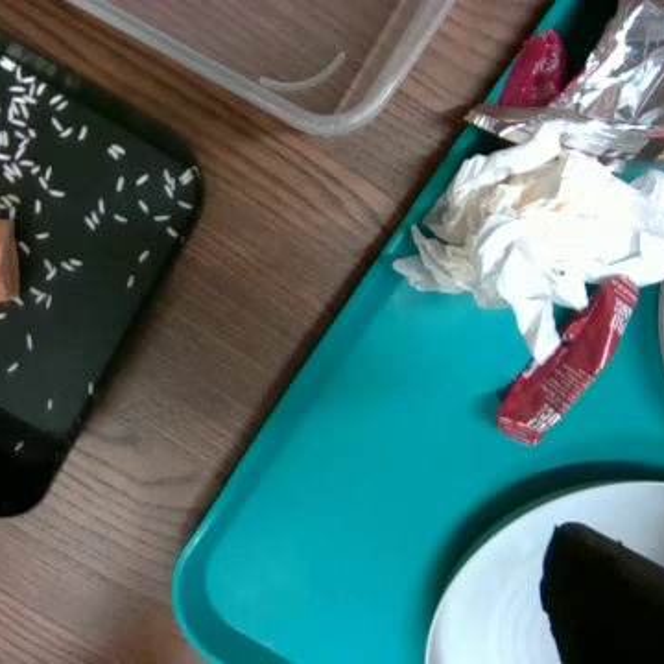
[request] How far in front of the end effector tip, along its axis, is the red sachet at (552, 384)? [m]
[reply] The red sachet at (552, 384): 0.155 m.
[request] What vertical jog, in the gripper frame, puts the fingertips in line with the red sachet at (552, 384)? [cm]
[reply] Move the gripper 6.3 cm down.
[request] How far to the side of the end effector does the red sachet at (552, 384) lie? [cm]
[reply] Should be 12.8 cm to the right.
